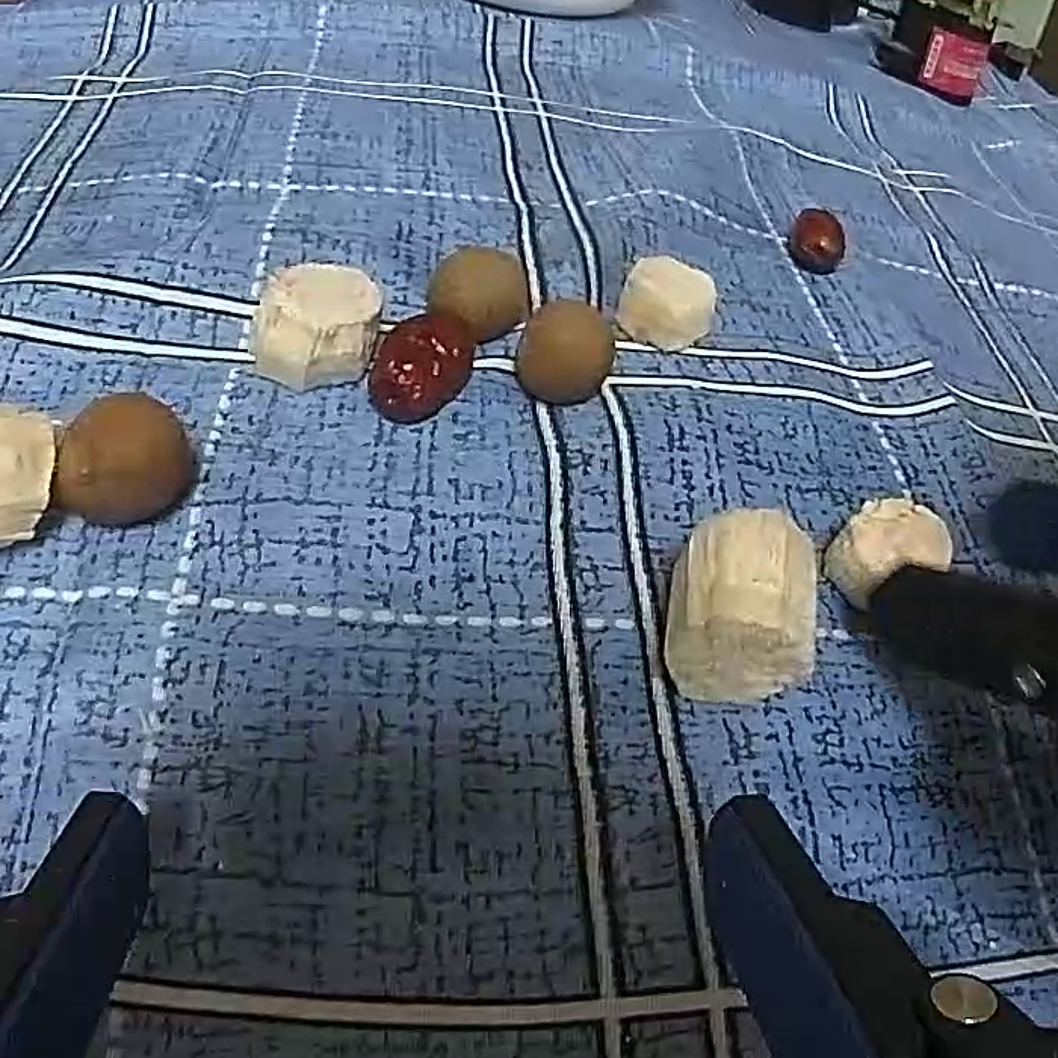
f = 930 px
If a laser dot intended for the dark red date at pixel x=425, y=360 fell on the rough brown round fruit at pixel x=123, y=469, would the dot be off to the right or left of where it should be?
Left.

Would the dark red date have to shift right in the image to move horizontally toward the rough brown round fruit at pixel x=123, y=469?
No.

